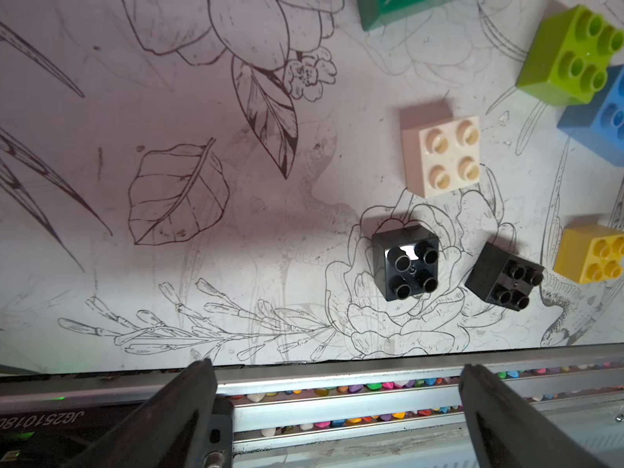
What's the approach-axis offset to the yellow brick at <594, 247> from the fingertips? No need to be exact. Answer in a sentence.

The fingertips would draw even with the yellow brick at <594, 247> after a forward move of 9 centimetres.

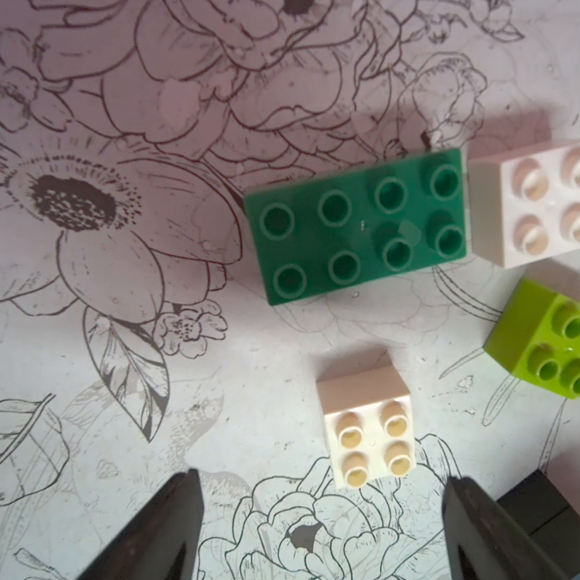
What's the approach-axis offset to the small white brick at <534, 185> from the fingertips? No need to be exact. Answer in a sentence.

The fingertips would draw even with the small white brick at <534, 185> after a forward move of 5 centimetres.

